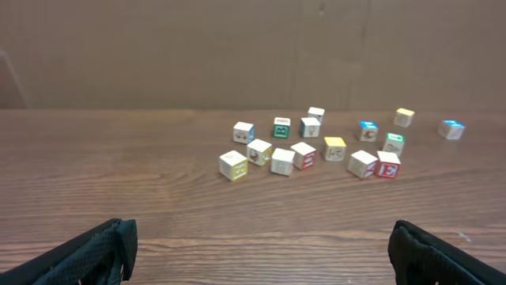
### Work out how far the lettered cube located at 232,159 is from the camera's viewpoint. Measure in centimeters.
38.2

### What gripper opening do I need for the bee cube located at 360,165, in centimeters?
4.2

### Before I pick it up, is the lettered cube located at 232,159 wider than 9 centimetres? Return a boolean.
False

